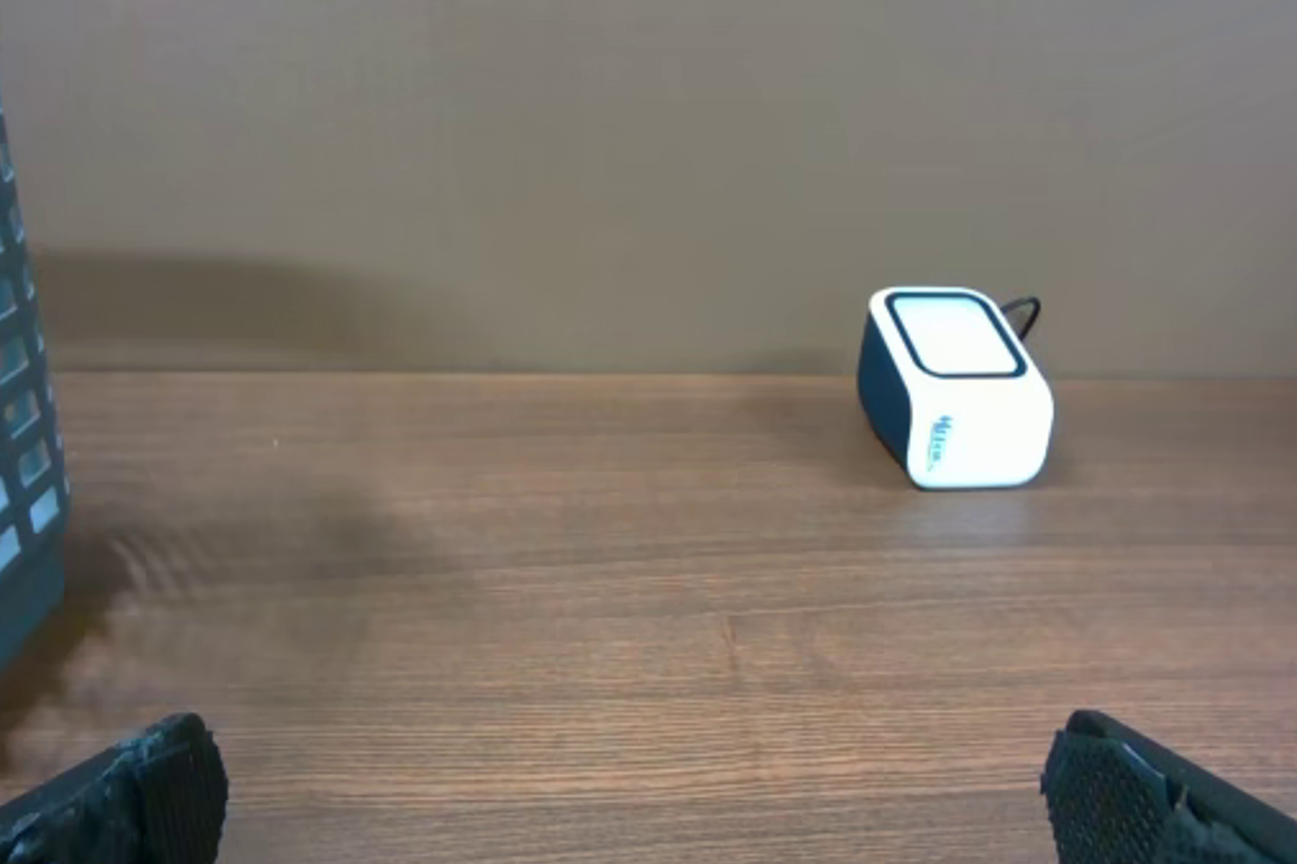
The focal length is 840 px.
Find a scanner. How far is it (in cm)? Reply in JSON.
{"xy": [962, 385], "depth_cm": 47.7}
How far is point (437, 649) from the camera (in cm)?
35.8
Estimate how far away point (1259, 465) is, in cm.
54.0
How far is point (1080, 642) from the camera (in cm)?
38.0
